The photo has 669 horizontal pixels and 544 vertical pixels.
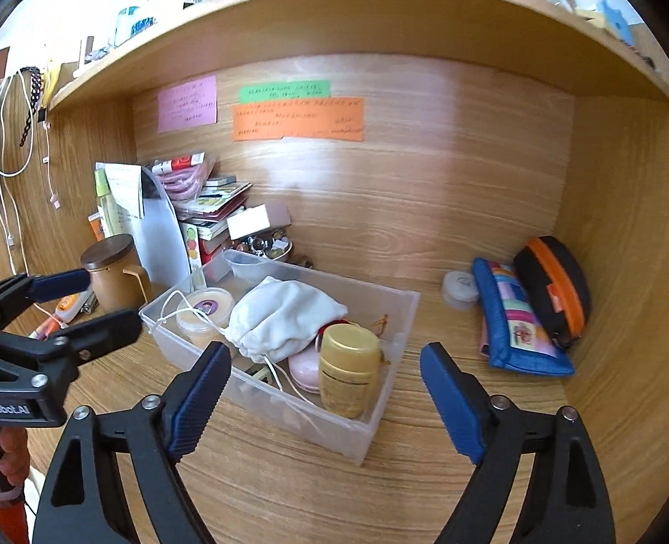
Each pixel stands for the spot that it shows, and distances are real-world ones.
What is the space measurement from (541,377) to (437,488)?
0.20m

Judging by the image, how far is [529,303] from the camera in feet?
0.90

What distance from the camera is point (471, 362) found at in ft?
0.94

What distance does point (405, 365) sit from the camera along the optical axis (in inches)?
11.43

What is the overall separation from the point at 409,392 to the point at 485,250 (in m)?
0.26

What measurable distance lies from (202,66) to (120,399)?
46.0cm

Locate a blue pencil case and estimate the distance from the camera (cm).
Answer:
(514, 326), 24.9 cm

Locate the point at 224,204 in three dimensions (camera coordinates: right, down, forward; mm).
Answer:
(-162, -100, 373)

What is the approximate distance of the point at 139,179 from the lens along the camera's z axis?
0.838 feet

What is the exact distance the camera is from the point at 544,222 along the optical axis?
32.5 centimetres

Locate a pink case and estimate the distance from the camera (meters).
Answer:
(303, 369), 0.237 meters

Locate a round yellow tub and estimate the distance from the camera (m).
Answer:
[204,312], 0.258 m

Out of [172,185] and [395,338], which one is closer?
[395,338]

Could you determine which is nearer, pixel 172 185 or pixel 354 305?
pixel 354 305

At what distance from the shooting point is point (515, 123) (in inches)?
10.75

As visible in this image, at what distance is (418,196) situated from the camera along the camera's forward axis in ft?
1.22

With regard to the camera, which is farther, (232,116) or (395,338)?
(232,116)

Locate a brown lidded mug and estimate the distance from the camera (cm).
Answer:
(115, 268), 26.6 cm

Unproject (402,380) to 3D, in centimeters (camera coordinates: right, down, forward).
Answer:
(7.4, 11.7, 27.1)

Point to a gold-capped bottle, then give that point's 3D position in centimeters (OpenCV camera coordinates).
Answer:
[351,369], at (1.2, 6.8, 18.1)

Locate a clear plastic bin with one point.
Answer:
(371, 428)

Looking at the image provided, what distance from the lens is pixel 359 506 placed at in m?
0.16

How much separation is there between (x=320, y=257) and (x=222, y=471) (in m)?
0.35
